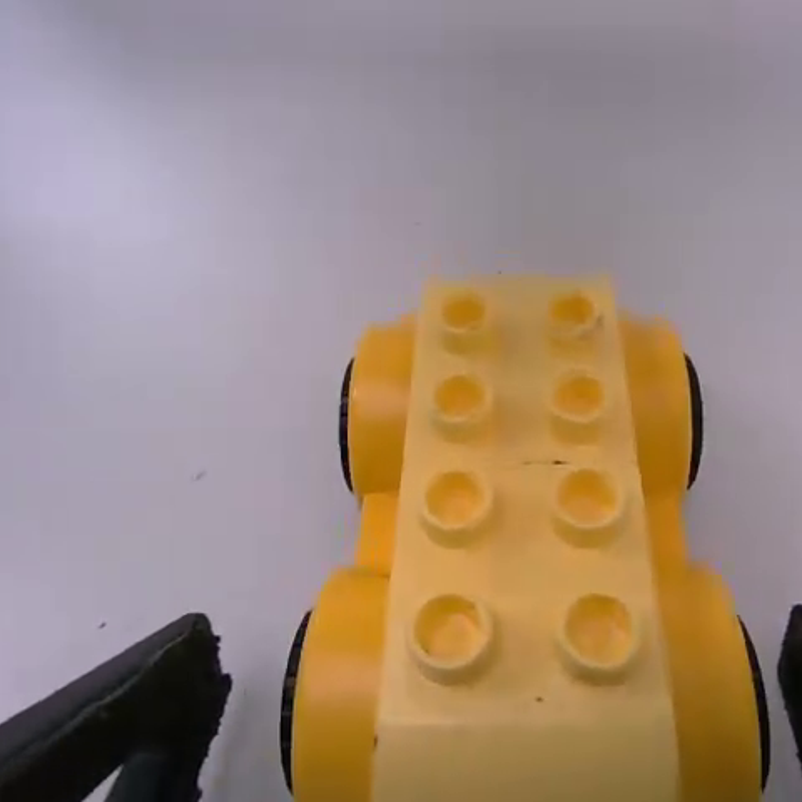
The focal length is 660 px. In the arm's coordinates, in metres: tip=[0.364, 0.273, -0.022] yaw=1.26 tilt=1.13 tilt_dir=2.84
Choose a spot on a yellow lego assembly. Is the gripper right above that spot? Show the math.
Yellow lego assembly: at (525, 644)
Going straight down, the gripper lands at: (501, 648)
Gap right in the image: about 0.002 m
Gap up in the image: about -0.008 m
Image right, in the arm's axes = (cos(yaw), sin(yaw)) = (cos(1.26), sin(1.26)) = (0.306, 0.952)
Image up, in the arm's axes = (-sin(yaw), cos(yaw)) = (-0.952, 0.306)
Move = gap right * image right + gap up * image up = 0.002 * (0.306, 0.952) + (-0.008) * (-0.952, 0.306) = (0.008, -0.001) m
Goal = tip + move = (0.364, 0.273) + (0.008, -0.001) = (0.372, 0.272) m
Length of the move = sqrt(0.008^2 + (-0.001)^2) = 0.008 m
Lined up (within 0.02 m)? 0.008 < 0.02, so yes
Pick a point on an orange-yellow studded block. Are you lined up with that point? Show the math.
Orange-yellow studded block: at (525, 684)
Going straight down, the gripper lands at: (501, 648)
Gap right in the image: about 0.002 m
Gap up in the image: about -0.011 m
Image right, in the arm's axes = (cos(yaw), sin(yaw)) = (cos(1.26), sin(1.26)) = (0.306, 0.952)
Image up, in the arm's axes = (-sin(yaw), cos(yaw)) = (-0.952, 0.306)
Move = gap right * image right + gap up * image up = 0.002 * (0.306, 0.952) + (-0.011) * (-0.952, 0.306) = (0.011, -0.001) m
Goal = tip + move = (0.364, 0.273) + (0.011, -0.001) = (0.375, 0.272) m
Length of the move = sqrt(0.011^2 + (-0.001)^2) = 0.011 m
Lined up (within 0.02 m)? 0.011 < 0.02, so yes
